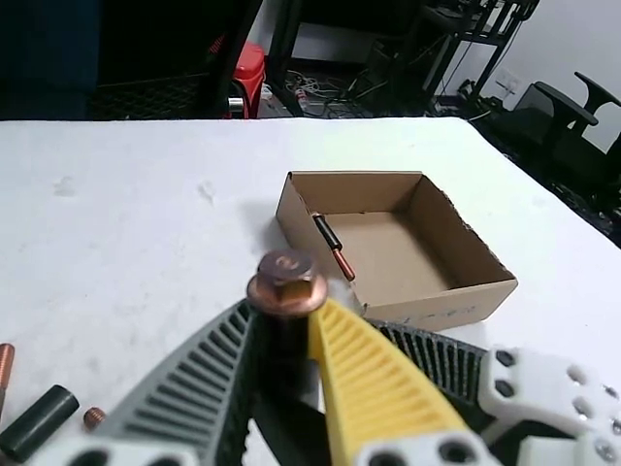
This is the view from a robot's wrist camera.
the depth at the loose sleeve at x=40, y=421? Use a full sentence.

From where the picture was taken, the loose sleeve at x=40, y=421 is about 0.193 m away.

Compute the depth of the spot at x=346, y=36 in camera coordinates. Use a full sentence.

From the lens, the spot at x=346, y=36 is about 1.916 m away.

In this picture, how far from the camera is the spot at x=183, y=328? Use a full sentence.

The camera's distance to the spot at x=183, y=328 comes out to 0.254 m.

I'd like to know which is nearer the camera: the spot at x=343, y=35 or the spot at x=227, y=237. Use a full sentence.

The nearer to the camera, of the spot at x=343, y=35 and the spot at x=227, y=237, is the spot at x=227, y=237.

